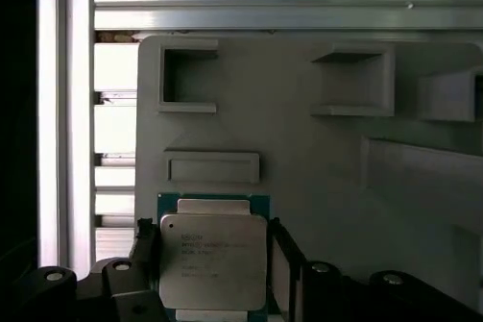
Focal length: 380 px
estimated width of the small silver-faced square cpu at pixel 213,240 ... 4 centimetres.
